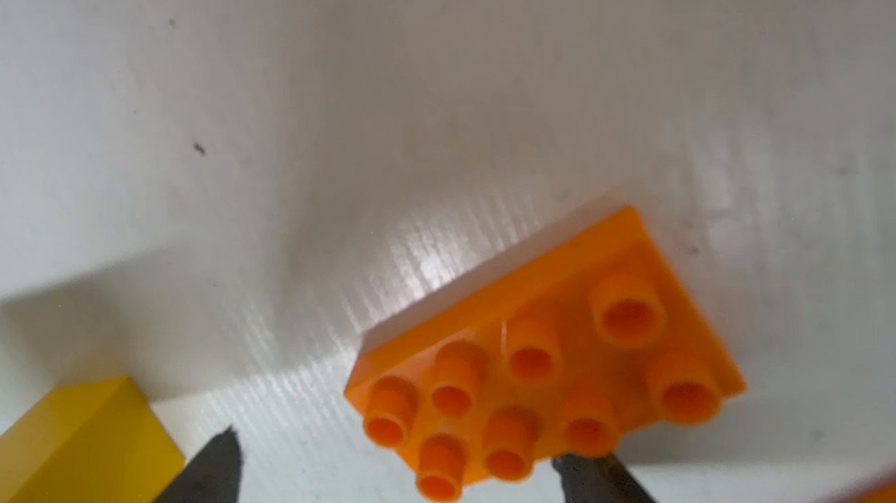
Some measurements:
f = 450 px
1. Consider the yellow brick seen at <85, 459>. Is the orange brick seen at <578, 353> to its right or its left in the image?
Right
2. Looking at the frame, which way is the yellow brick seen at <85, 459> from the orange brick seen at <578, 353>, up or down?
Down
